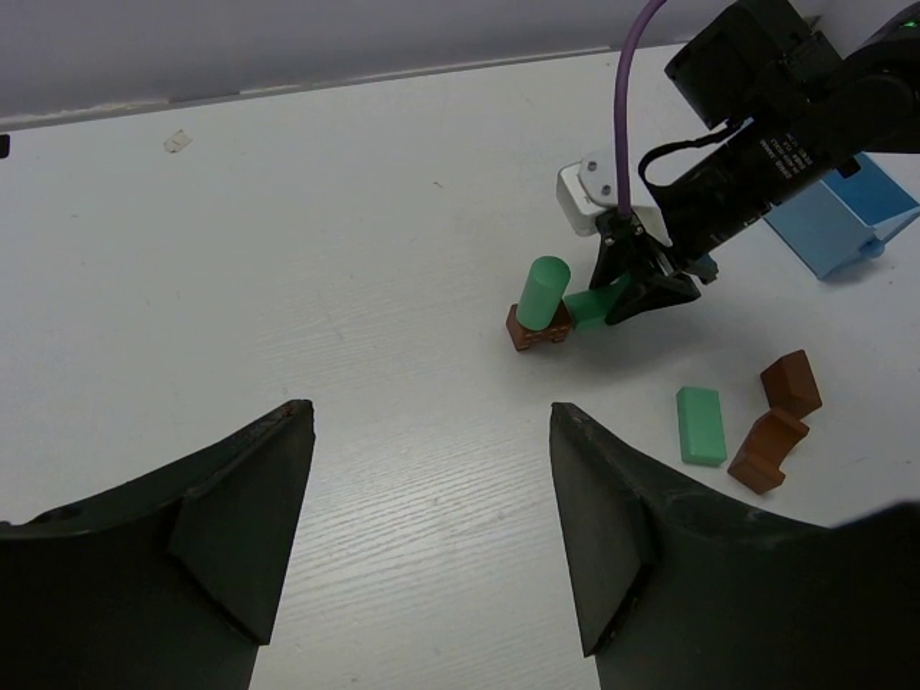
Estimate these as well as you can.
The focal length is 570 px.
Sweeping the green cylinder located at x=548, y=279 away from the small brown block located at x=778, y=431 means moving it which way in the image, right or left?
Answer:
left
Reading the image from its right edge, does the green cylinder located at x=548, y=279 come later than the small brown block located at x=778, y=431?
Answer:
yes
